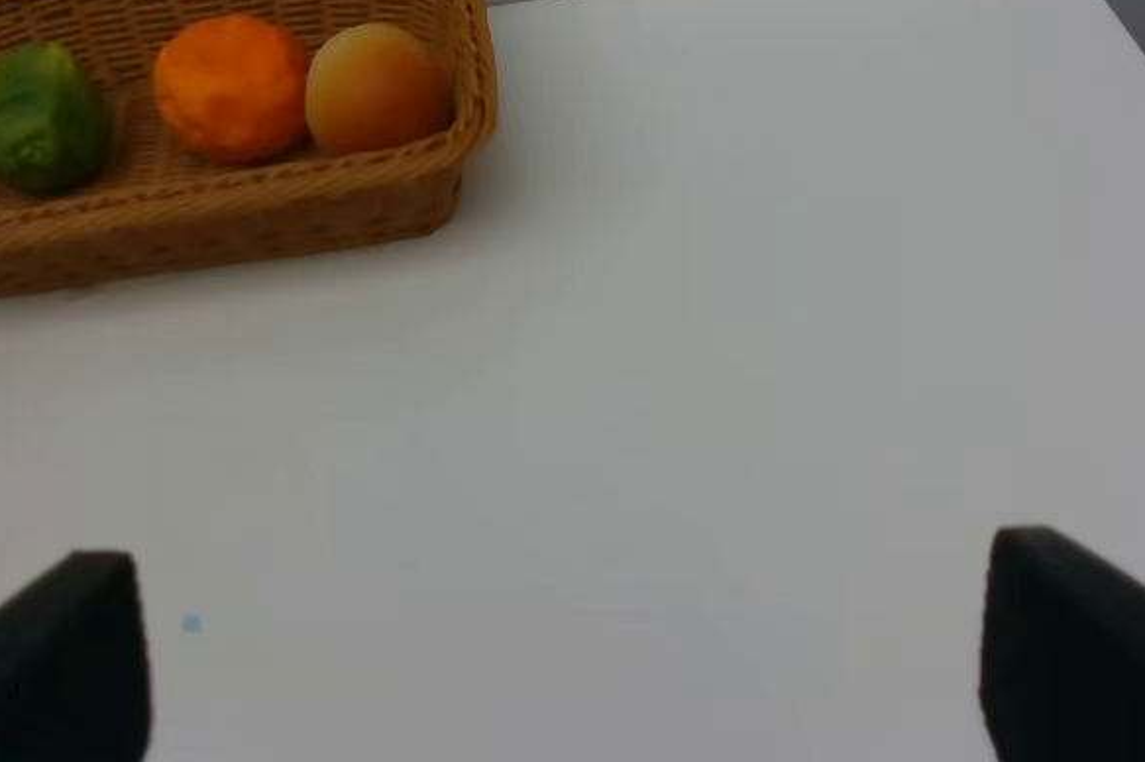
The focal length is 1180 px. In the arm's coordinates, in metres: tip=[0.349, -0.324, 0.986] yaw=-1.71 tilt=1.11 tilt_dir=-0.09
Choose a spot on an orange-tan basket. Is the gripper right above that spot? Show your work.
Orange-tan basket: at (193, 222)
Spot straight below the gripper: below the image
Error right in the image ≈ -0.162 m
Error up in the image ≈ 0.295 m
Image right, in the arm's axes = (cos(yaw), sin(yaw)) = (cos(-1.71), sin(-1.71)) = (-0.139, -0.990)
Image up, in the arm's axes = (-sin(yaw), cos(yaw)) = (0.990, -0.139)
Move = error right · image right + error up · image up = -0.162 · (-0.139, -0.990) + 0.295 · (0.990, -0.139) = (0.315, 0.119) m
Goal = tip + move = (0.349, -0.324) + (0.315, 0.119) = (0.664, -0.205) m
Distance to move = √(0.315² + 0.119²) = 0.337 m
Lined up (within 0.02 m)? 0.337 ≥ 0.02, so no
